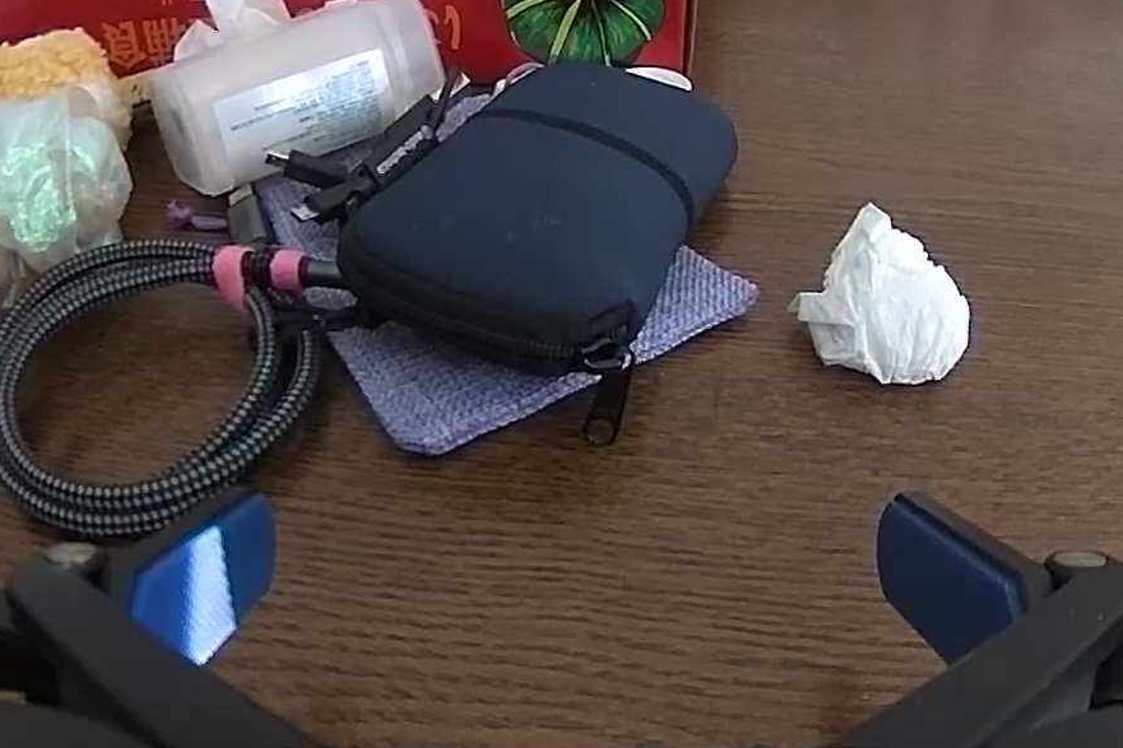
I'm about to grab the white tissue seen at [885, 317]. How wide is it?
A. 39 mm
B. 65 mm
A

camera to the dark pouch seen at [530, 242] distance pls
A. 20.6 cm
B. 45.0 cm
A

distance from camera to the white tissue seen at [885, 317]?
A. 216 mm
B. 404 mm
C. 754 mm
A

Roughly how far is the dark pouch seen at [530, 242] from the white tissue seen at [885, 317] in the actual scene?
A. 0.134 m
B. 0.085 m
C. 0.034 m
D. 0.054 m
B

